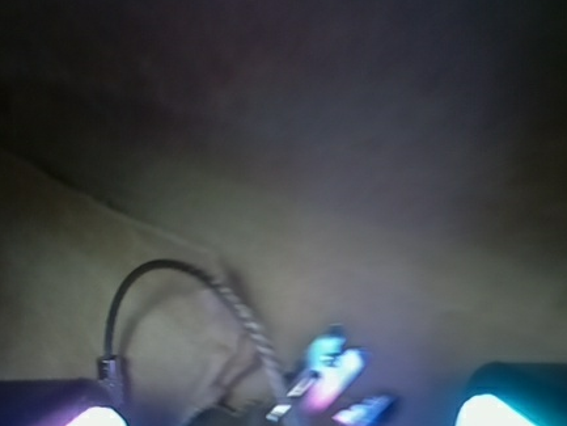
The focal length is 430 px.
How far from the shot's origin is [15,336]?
82 mm

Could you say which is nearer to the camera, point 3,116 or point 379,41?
point 379,41

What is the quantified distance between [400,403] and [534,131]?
0.051 meters

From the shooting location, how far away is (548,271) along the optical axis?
0.250ft

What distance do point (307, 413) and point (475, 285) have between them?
3.9cm

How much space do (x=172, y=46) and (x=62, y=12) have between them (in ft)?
0.059

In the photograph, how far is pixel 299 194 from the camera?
0.272 ft

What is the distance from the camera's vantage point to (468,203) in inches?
3.04

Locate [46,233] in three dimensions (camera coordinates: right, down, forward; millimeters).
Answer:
(-49, 4, 86)

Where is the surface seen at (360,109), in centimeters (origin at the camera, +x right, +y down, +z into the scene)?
(1.3, -1.7, 7.4)

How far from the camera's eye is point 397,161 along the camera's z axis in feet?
0.255

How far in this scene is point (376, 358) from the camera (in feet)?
0.254

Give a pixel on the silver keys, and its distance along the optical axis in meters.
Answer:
(308, 395), 0.076 meters

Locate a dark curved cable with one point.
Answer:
[159, 264]

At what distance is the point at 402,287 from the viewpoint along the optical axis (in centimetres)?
8.0

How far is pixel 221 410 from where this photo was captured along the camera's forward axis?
0.076 metres
